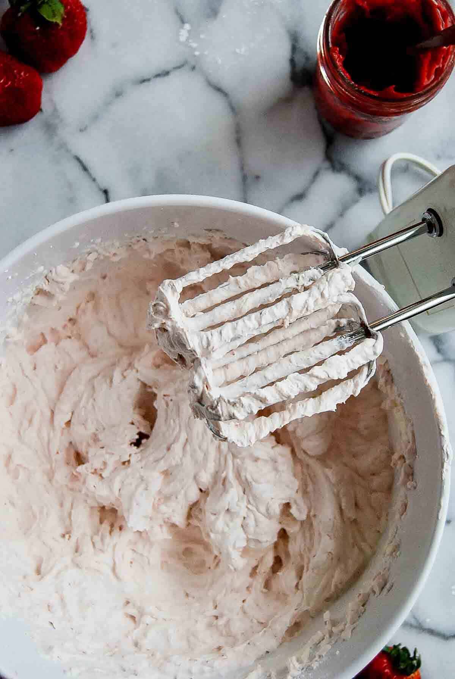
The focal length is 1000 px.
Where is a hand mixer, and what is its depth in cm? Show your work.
Location: (280, 331)
Edge pixels: (192, 372), (440, 233)
Apparent size = sqrt((440 - 192)^2 + (372 - 233)^2) = 284 px
Real size ≈ 14.5 cm
Distance = focal length * real size / apparent size = 1000 * 14.5 / 284 = 51.1 cm
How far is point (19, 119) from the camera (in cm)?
66.3
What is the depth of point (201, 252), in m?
0.630
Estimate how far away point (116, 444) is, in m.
0.656
